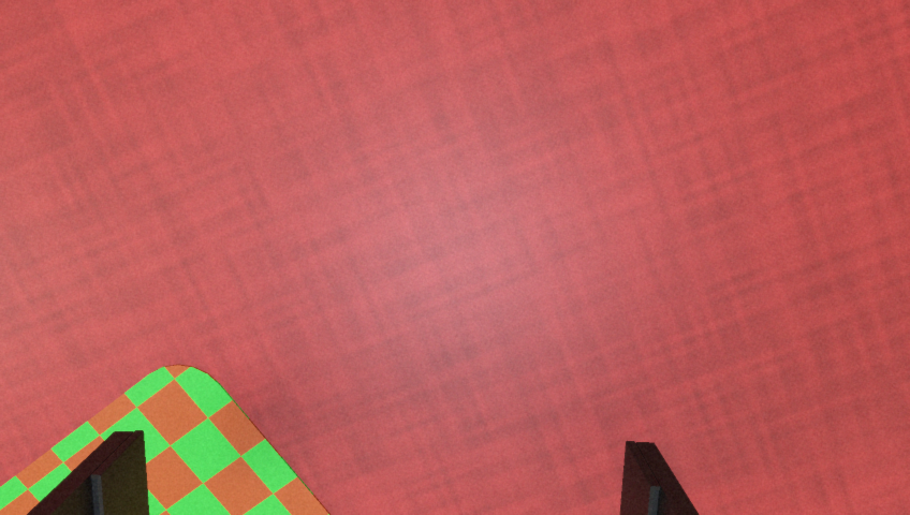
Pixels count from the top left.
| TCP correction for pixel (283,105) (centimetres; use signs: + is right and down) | (-1.8, -6.8) |
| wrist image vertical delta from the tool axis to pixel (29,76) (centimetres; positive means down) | -7.3 |
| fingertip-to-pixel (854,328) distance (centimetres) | 9.3 |
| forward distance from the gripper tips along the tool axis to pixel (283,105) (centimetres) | 1.3 |
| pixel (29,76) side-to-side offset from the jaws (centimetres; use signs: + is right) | -6.5 |
